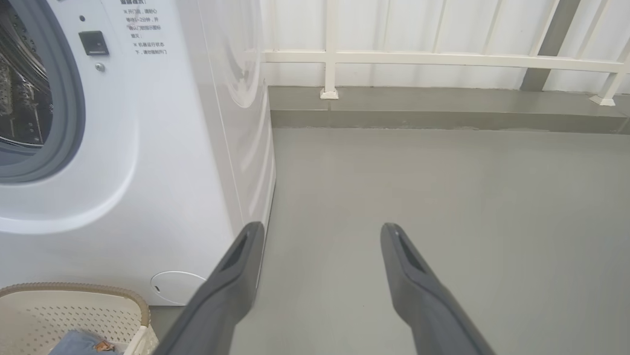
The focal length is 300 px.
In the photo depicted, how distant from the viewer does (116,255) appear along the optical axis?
1.369 ft

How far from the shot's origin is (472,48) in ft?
3.372

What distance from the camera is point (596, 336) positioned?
475 millimetres

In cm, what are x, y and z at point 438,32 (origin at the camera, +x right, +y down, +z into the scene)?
(39.9, -47.0, 97.8)

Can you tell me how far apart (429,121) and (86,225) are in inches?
39.33

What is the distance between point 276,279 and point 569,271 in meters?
0.573

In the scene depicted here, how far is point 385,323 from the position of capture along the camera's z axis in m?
0.496

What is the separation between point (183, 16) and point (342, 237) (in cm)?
50.9

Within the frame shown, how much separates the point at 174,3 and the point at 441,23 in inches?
37.84

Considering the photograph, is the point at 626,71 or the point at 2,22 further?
the point at 626,71

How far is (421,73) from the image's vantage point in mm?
1157

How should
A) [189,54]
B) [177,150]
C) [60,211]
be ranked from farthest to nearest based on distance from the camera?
[60,211], [177,150], [189,54]

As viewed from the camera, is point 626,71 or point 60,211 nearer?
point 60,211

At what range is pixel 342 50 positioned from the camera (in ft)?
3.445

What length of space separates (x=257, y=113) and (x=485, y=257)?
531 millimetres

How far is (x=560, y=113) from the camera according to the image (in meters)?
0.987

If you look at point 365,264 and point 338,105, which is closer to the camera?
point 365,264

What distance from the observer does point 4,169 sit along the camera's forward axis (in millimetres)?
351

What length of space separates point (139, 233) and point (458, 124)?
3.333 ft

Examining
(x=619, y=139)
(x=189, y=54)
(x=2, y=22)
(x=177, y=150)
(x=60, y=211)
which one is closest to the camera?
(x=189, y=54)

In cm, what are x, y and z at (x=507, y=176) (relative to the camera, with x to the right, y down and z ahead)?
(52.5, -0.1, 81.7)

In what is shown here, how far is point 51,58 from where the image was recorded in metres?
0.269

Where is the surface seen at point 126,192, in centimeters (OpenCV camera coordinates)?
(-22.1, 1.8, 34.8)
